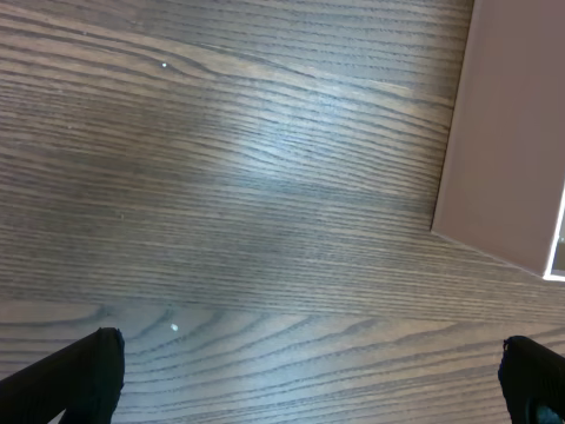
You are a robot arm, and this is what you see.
**Question:** Give the depth of point (484, 404) relative to the camera.
**Answer:** 30.4 cm.

**Question:** What's the z-distance of point (195, 204) from the camera?
**Answer:** 24.1 cm.

**Question:** Report the point-to-point distance between point (146, 291) and point (431, 73).
**Answer:** 23.4 cm.

**Question:** From point (484, 404), how far is point (157, 92)?
**Answer:** 34.2 cm.

**Question:** Depth estimate for point (185, 349), please.
**Answer:** 25.5 cm.

**Question:** Please tell me the depth of point (431, 73) as seen from the camera.
**Answer:** 25.1 cm.

